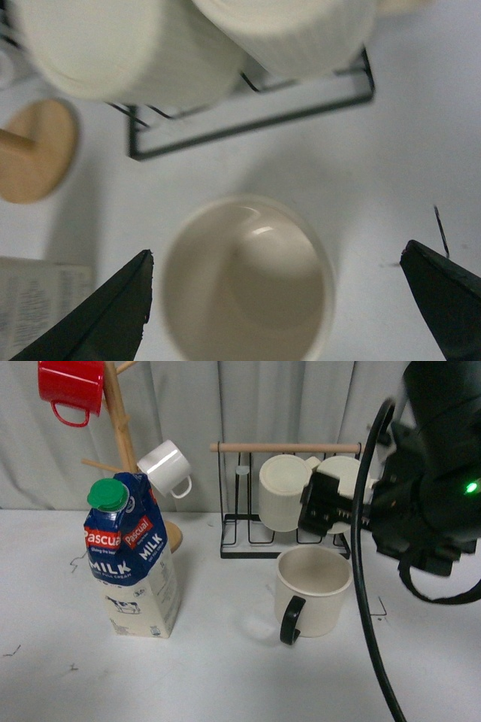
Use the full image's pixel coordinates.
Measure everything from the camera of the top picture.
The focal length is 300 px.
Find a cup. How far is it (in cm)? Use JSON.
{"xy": [248, 282], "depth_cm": 23.0}
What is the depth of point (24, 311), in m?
0.22
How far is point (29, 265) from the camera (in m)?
0.23
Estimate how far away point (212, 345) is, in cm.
16.3
